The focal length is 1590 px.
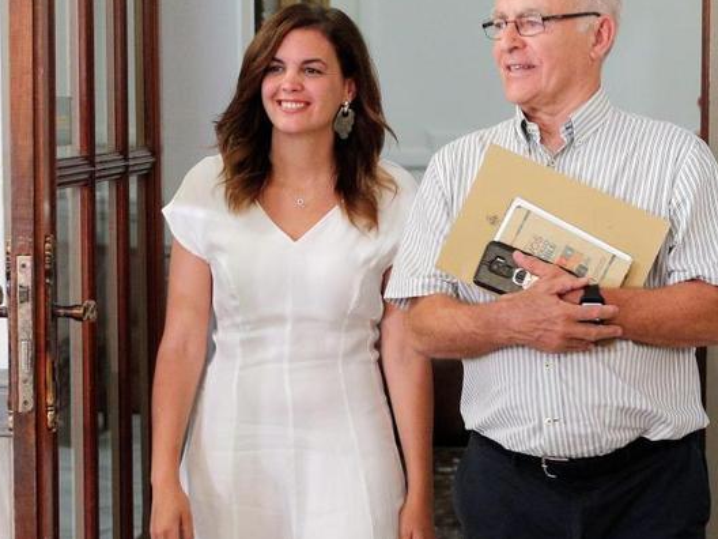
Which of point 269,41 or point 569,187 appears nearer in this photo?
point 569,187

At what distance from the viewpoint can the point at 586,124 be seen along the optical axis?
2391 millimetres

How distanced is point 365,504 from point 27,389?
63 centimetres

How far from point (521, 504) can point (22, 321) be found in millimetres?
794

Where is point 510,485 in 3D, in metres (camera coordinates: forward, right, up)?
(2.38, 0.23, -0.33)

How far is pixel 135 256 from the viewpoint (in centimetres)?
333

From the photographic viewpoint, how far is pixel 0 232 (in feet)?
9.34

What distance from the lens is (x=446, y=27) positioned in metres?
7.84

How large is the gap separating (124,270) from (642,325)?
1.30 meters

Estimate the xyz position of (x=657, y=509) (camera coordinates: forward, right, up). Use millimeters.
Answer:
(2329, 442, -356)

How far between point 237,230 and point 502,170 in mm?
615

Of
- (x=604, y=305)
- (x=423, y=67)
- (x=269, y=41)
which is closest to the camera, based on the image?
(x=604, y=305)

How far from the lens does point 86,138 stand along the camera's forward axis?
113 inches

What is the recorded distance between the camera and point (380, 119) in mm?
2804

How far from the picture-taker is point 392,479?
9.02ft

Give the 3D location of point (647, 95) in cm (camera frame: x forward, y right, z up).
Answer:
(766, 140, 84)

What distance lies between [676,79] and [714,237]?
5.51m

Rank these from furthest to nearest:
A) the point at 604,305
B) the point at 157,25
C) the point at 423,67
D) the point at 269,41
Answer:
the point at 423,67 → the point at 157,25 → the point at 269,41 → the point at 604,305

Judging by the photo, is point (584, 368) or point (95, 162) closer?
point (584, 368)

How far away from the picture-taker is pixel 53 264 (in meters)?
2.47

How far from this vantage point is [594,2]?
92.7 inches

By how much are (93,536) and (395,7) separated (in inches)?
207

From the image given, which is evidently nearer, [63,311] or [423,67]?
[63,311]
